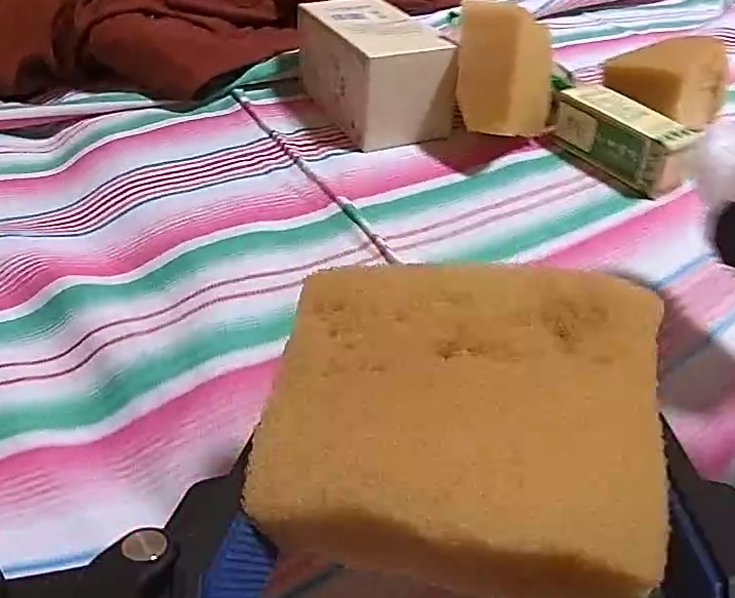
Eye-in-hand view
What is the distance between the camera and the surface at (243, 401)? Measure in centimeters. 18.6
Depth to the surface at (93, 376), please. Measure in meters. 0.193
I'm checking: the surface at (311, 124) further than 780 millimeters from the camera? no
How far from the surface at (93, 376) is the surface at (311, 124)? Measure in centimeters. 18.3
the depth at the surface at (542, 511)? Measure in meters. 0.077
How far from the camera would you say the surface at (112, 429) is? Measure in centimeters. 17.9
